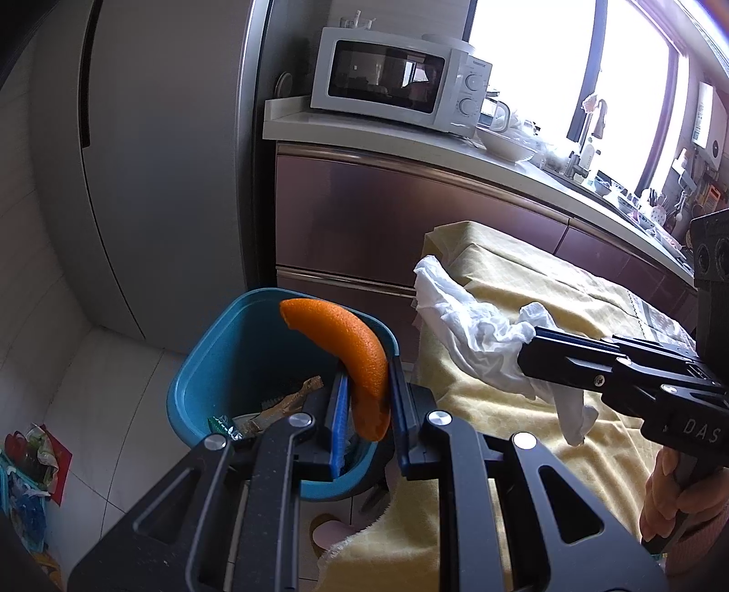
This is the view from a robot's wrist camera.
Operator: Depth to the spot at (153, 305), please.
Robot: I'd say 27.1 inches.
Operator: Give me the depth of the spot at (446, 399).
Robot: Roughly 7.3 inches.
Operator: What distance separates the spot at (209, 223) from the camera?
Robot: Looks like 20.1 inches.
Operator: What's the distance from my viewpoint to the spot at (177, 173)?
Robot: It's roughly 17.1 inches from the lens.
